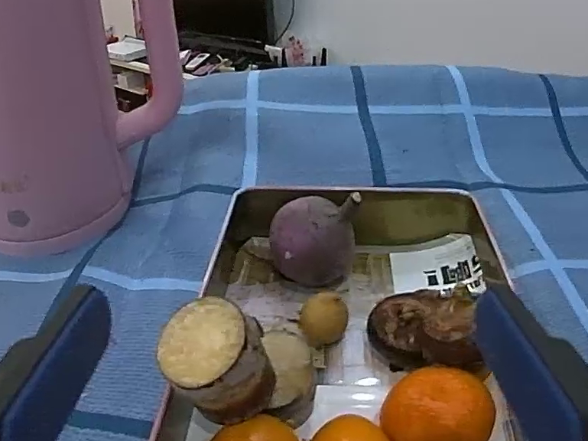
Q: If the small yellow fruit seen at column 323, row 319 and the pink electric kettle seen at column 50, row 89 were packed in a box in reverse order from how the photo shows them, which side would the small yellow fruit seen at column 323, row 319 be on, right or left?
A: left
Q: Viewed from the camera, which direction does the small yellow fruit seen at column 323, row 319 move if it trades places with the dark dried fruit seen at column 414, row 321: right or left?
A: right
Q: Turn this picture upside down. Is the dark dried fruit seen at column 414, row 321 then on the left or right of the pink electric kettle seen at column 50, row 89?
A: left
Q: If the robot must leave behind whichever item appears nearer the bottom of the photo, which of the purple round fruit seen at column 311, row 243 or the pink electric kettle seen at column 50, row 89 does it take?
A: the pink electric kettle
